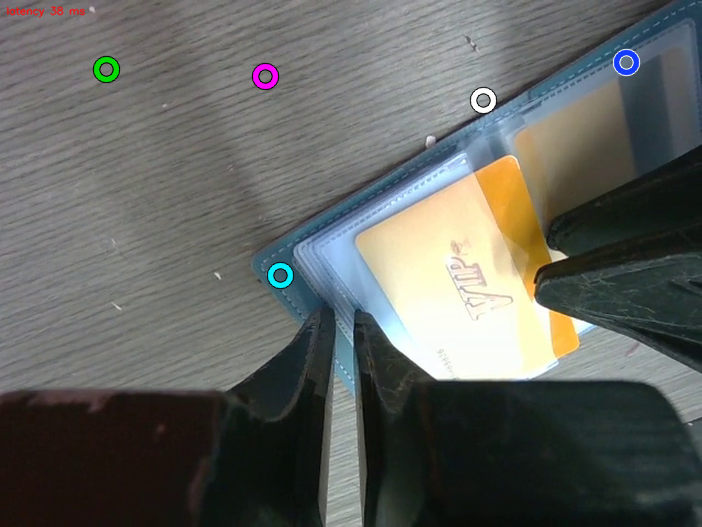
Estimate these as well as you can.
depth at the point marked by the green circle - 4 in
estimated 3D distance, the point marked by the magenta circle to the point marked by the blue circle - 4 in
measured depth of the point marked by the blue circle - 5 in
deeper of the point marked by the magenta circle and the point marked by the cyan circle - The point marked by the cyan circle
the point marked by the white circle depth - 5 in
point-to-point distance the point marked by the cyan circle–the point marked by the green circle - 3 in
